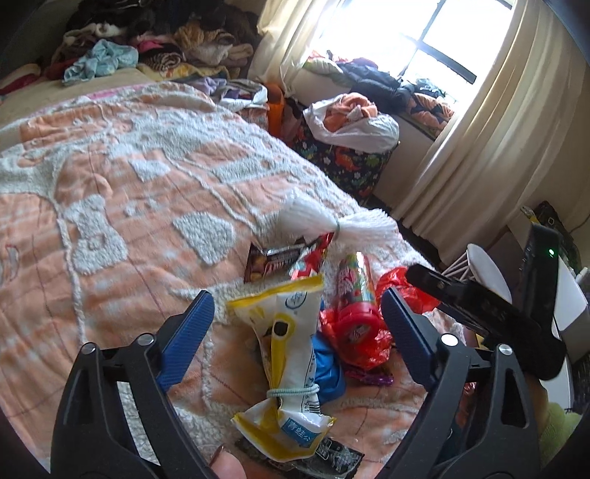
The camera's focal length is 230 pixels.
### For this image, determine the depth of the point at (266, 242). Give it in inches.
The depth is 8.3 inches.

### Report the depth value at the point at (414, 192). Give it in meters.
The point at (414, 192) sits about 1.149 meters away.

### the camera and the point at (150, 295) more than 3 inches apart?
yes

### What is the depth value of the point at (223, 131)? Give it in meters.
About 0.352 meters.

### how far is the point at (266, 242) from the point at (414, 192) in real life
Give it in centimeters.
My estimate is 120.0 centimeters.

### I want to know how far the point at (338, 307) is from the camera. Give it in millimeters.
Roughly 172 millimeters from the viewpoint.

